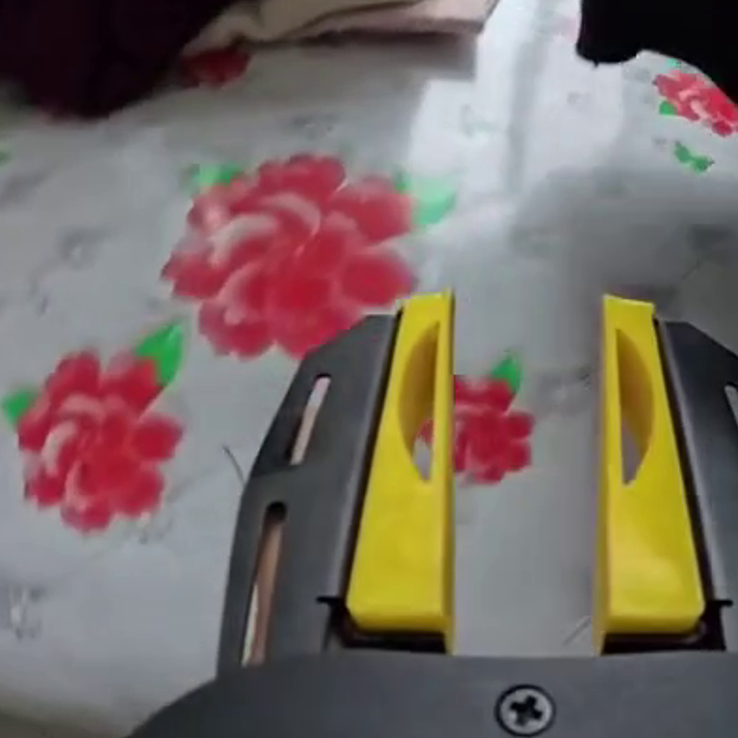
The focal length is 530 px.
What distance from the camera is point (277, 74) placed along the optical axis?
548 mm

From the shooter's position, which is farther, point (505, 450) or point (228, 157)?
point (228, 157)

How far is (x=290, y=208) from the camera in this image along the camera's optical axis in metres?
0.465

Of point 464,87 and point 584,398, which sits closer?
point 584,398

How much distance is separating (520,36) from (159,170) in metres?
0.476

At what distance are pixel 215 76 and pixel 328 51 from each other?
0.444 feet

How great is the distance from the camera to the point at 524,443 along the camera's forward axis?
0.369m

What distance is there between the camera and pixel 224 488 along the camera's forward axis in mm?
365

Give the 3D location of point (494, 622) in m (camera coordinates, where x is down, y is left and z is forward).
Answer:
(0.165, -0.071, 0.319)

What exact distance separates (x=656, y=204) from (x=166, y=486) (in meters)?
0.506

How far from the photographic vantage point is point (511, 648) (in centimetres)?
30.9

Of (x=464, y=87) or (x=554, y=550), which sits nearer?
(x=554, y=550)

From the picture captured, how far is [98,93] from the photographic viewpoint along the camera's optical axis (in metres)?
0.520

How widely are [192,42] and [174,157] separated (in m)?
0.174

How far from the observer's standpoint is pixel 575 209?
0.458m

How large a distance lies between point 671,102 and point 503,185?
306 millimetres

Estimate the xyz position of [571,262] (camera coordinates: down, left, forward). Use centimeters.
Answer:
(-9.3, -17.4, 43.1)

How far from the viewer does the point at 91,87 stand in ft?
1.692

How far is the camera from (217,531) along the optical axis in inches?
13.92

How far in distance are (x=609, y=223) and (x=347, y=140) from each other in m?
0.271

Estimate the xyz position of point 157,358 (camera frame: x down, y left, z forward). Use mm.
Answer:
(-5, 166, 409)
